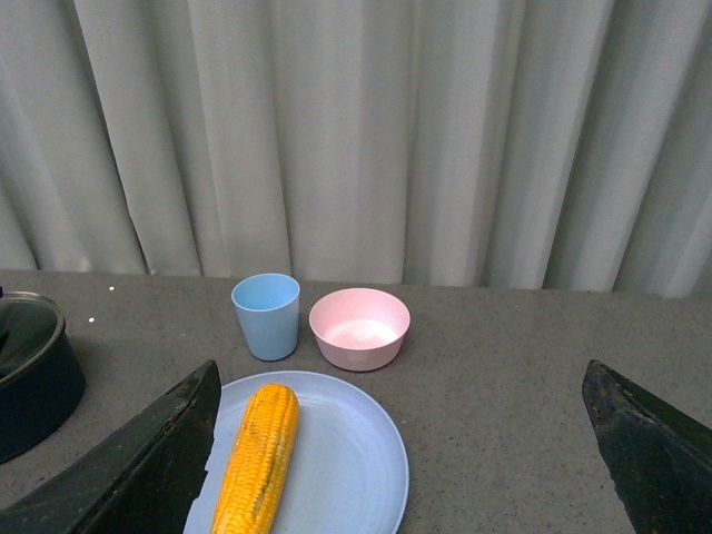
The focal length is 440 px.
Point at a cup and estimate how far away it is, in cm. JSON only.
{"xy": [265, 299], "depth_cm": 55.1}
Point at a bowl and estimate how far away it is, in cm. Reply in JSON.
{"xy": [359, 325], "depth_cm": 58.1}
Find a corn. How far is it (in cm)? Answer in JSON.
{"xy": [253, 483], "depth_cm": 33.8}
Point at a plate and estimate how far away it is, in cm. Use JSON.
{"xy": [347, 477], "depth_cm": 39.1}
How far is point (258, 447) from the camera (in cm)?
36.5
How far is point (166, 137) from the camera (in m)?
0.58
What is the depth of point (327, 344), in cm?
50.0
